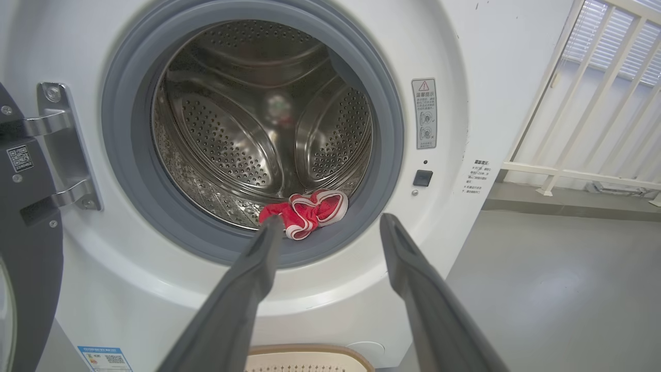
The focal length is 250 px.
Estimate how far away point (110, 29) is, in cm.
21.3
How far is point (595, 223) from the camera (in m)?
1.462
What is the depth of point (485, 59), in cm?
25.5
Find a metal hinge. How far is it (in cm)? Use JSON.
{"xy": [58, 129], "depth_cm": 23.0}
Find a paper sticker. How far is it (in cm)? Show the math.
Position in the image: (423, 84)
Edges: (423, 79), (428, 147)
Size in pixels = √((428 - 423)² + (147 - 79)²) = 68 px
Actual size ≈ 8.1 cm
Distance = focal length × actual size / size in pixels = 250 × 8.1 / 68 = 29.8 cm
